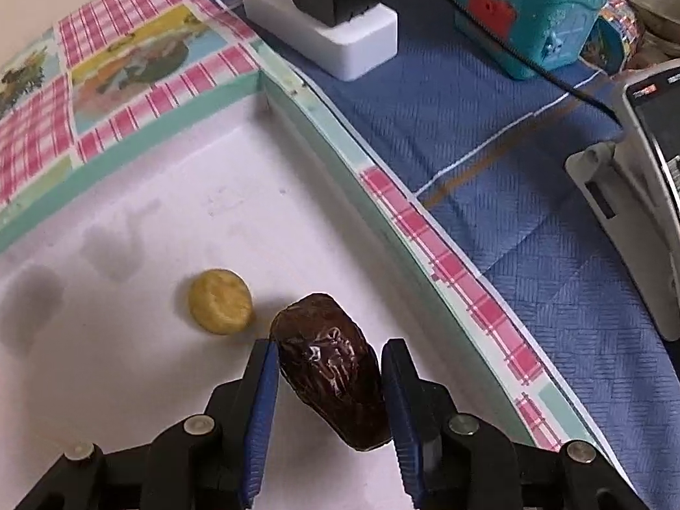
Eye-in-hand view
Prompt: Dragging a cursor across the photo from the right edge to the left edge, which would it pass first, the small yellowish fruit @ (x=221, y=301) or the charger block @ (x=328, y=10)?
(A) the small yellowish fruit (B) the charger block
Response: B

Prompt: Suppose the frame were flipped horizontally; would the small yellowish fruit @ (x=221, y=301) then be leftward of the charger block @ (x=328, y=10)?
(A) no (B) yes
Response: A

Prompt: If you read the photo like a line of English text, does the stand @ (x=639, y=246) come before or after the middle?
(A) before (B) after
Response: B

